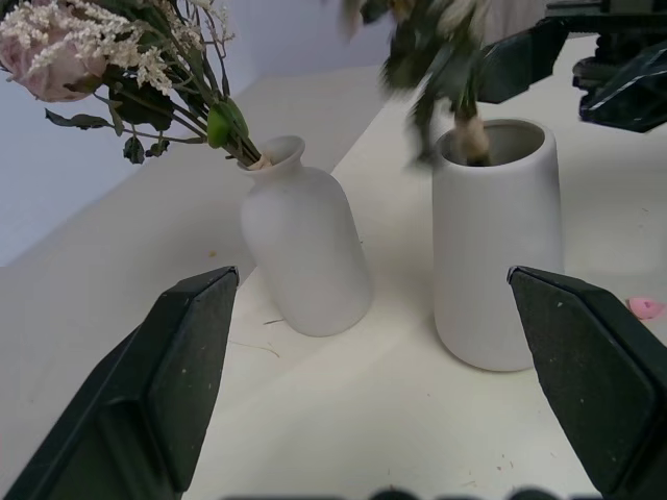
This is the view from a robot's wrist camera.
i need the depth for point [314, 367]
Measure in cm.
30.1cm
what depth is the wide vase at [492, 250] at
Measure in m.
0.202m
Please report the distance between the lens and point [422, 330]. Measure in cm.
29.8cm
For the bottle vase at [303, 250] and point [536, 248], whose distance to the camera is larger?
the bottle vase at [303, 250]
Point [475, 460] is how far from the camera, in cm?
22.5cm
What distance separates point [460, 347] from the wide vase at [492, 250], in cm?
7.8cm
